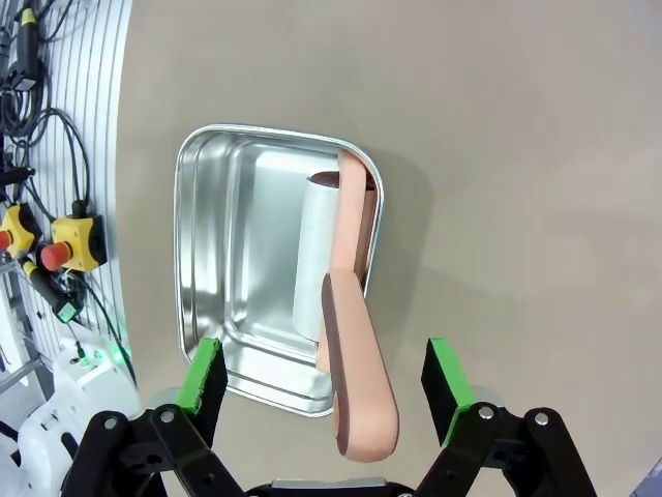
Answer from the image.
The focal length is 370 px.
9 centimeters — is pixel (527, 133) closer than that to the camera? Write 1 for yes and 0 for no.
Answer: 0
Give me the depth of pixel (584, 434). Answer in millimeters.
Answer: 253 millimeters
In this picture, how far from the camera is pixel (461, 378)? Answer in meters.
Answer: 0.113 meters
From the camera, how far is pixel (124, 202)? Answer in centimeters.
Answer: 30.3 centimeters
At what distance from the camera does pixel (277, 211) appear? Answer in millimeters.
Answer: 265 millimeters
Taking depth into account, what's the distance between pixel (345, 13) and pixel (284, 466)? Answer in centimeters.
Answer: 41.0 centimeters
